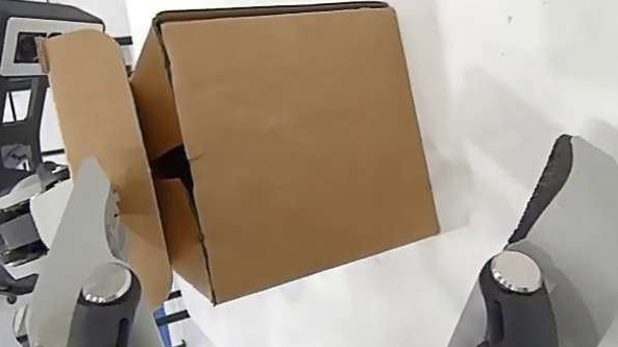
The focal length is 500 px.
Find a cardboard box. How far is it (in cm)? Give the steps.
Position in the image: (281, 141)
Opposite edges: (253, 9), (309, 274)
Span in pixels = √((309 - 253)² + (274 - 9)²) = 271 px
Real span ≈ 8.2 cm
Distance = focal length × real span / span in pixels = 500 × 8.2 / 271 = 15.1 cm
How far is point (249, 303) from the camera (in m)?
0.432
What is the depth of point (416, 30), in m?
0.168
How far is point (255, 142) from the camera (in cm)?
15.0
